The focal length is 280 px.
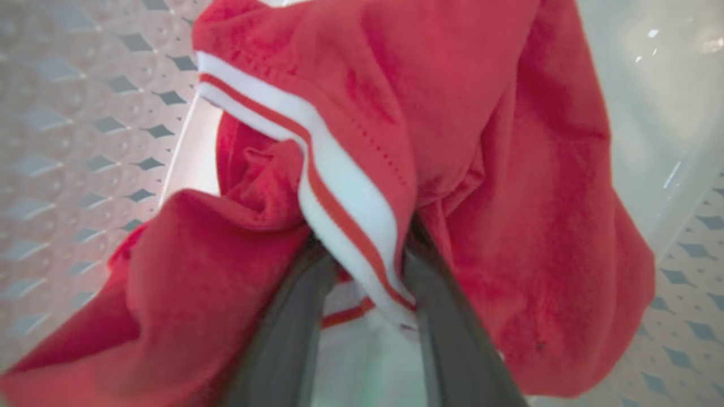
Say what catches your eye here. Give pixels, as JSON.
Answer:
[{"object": "clothing", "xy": [481, 141]}]

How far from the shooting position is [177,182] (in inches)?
5.59

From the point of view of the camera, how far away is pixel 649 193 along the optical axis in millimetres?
171

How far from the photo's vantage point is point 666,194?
0.170 meters

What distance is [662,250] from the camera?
171mm

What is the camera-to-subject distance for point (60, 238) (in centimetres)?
10.4

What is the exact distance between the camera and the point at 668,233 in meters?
0.171

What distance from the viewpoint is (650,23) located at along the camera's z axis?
0.429ft

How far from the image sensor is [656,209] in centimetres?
17.4
